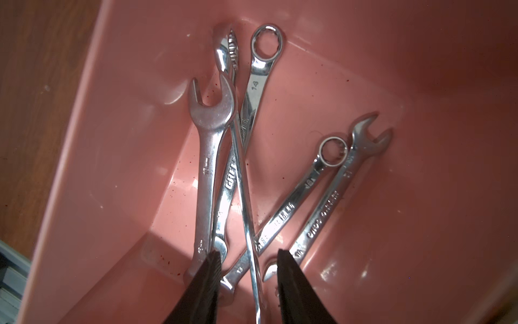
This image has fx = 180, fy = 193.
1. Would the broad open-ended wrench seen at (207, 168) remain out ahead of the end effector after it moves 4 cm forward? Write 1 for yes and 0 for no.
1
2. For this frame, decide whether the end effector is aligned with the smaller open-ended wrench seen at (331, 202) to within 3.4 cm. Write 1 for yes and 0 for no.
0
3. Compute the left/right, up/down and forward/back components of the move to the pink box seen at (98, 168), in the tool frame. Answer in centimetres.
The gripper should go 7.3 cm left, 4.7 cm up and 1.1 cm forward.
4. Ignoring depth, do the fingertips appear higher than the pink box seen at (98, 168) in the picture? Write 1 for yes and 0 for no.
0.
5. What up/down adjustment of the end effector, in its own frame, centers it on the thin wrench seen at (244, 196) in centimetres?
0.3 cm up in the wrist view.
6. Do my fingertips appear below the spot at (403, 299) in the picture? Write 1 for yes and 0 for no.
0.
